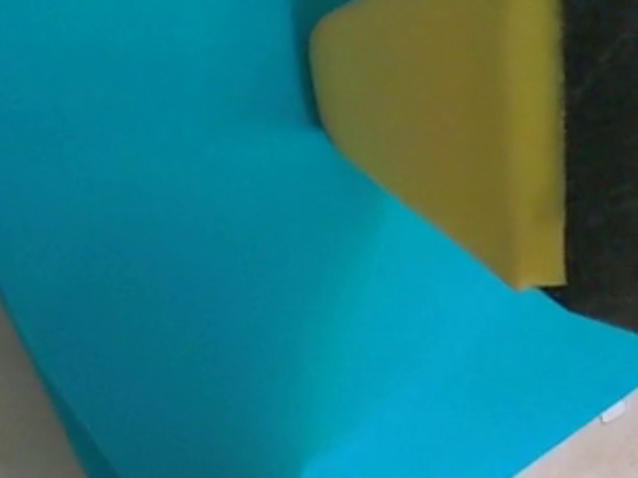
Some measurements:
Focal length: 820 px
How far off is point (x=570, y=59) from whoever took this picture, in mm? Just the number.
70
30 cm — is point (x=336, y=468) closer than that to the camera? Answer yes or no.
yes
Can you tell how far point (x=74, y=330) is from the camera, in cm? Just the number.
9.5
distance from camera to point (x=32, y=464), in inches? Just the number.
3.7
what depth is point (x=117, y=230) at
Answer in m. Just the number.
0.096
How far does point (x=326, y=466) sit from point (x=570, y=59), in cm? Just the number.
6.8
